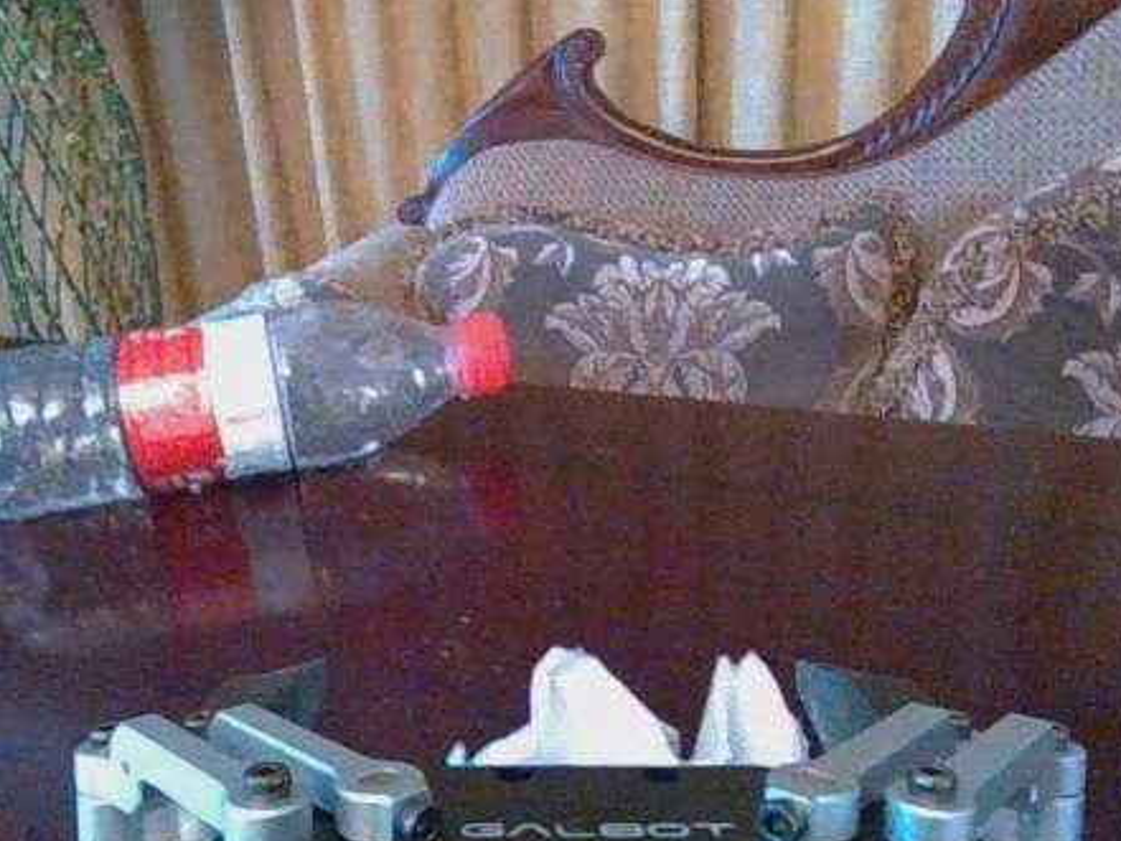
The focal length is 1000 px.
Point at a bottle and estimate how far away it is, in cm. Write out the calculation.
Pixel: (54, 425)
Endpoints: (210, 322), (238, 477)
Apparent size = sqrt((238 - 210)^2 + (477 - 322)^2) = 158 px
Real size: about 5.8 cm
Depth = focal length * real size / apparent size = 1000 * 5.8 / 158 = 36.7 cm
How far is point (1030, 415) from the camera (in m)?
1.130
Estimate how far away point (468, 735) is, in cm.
25.0
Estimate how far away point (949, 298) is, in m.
1.212
